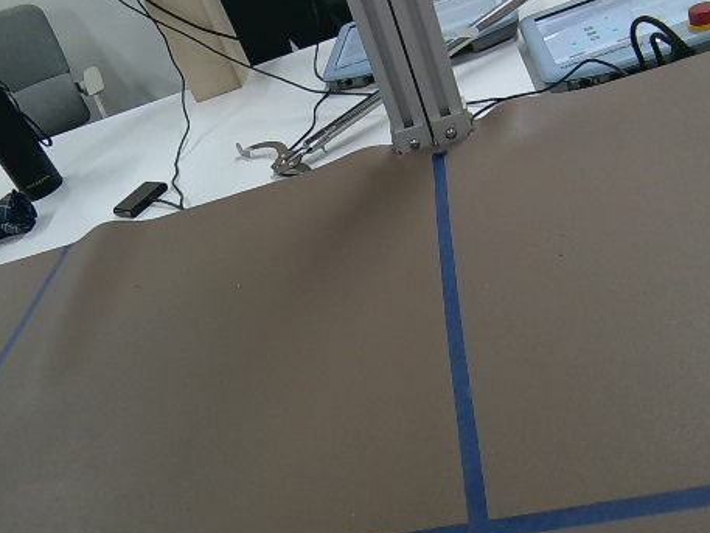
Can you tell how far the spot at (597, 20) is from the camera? 899 millimetres
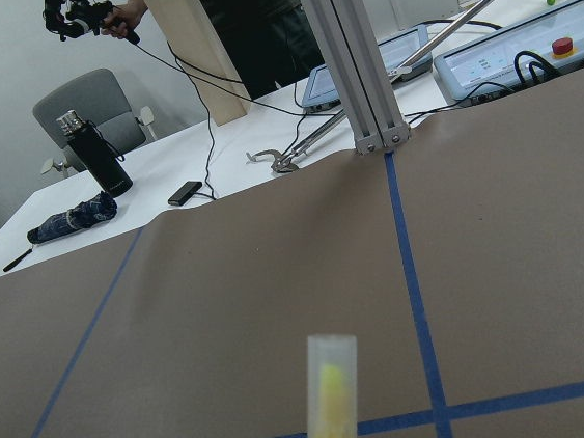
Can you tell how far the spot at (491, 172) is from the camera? 497 millimetres
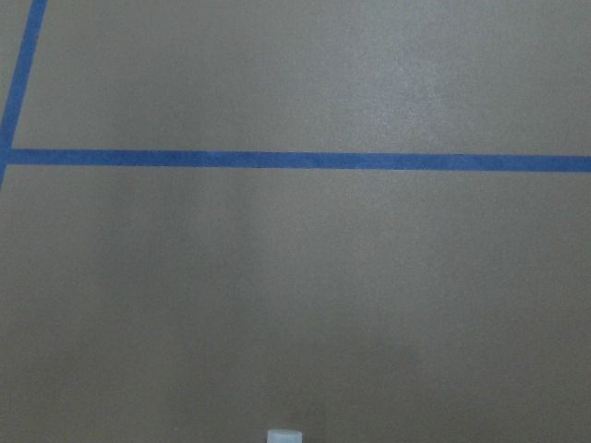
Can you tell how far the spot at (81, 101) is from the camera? 259 millimetres
